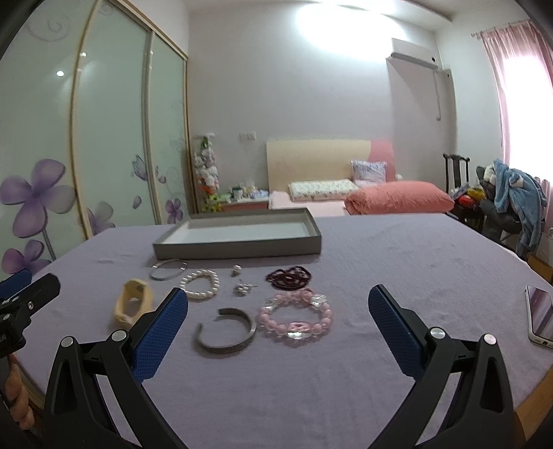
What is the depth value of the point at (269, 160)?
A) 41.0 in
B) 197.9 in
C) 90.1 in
C
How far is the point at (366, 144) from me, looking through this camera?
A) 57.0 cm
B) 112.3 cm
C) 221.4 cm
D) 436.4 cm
C
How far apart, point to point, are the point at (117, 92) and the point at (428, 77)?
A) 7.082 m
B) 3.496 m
B
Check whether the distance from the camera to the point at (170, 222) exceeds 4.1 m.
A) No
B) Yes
A
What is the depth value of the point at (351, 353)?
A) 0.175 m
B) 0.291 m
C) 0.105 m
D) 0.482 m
A
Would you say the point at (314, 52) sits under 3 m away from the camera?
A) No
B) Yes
B
